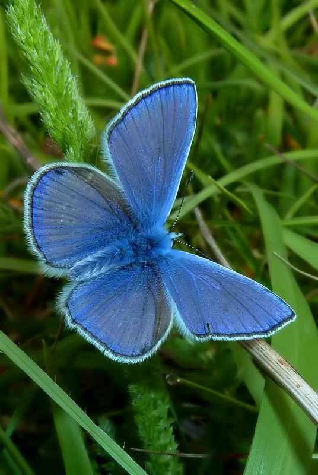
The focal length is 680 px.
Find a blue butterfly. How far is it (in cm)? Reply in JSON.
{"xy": [138, 240], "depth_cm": 7.4}
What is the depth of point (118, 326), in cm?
6.6
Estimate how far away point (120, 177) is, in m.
0.072
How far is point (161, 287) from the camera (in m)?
0.070
